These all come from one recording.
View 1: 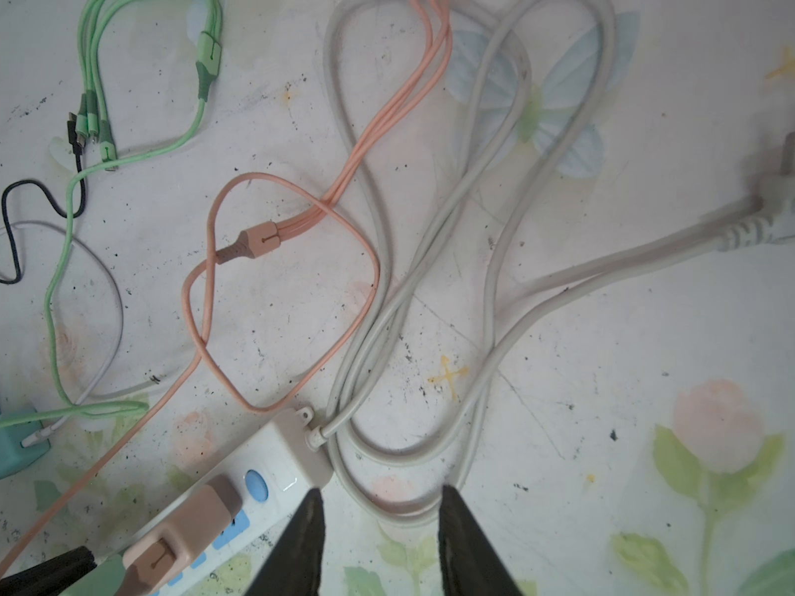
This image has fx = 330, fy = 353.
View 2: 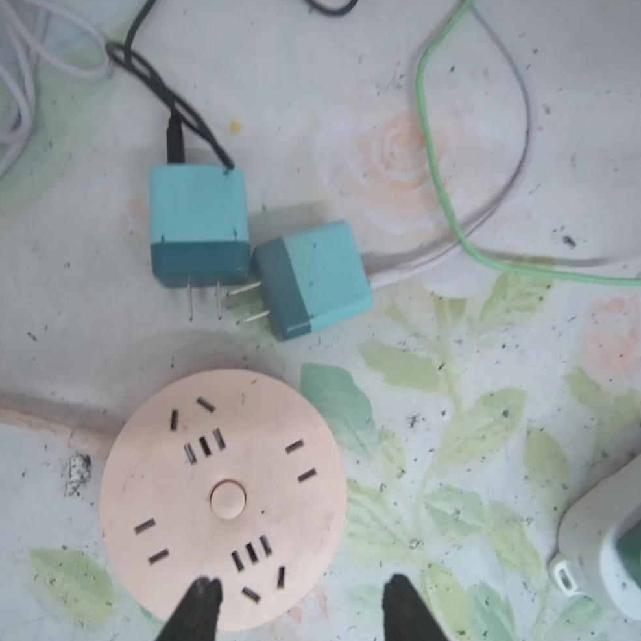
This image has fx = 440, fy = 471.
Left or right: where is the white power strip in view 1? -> left
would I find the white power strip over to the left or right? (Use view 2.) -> right
